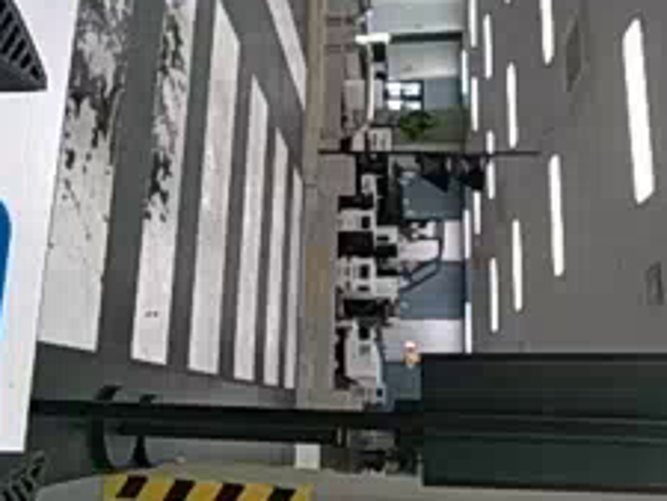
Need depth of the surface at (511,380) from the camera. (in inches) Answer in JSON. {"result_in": 65}
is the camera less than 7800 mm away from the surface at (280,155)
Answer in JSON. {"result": true}
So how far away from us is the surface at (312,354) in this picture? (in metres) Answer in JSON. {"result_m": 7.04}
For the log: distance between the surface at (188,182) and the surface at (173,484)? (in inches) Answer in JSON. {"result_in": 63}
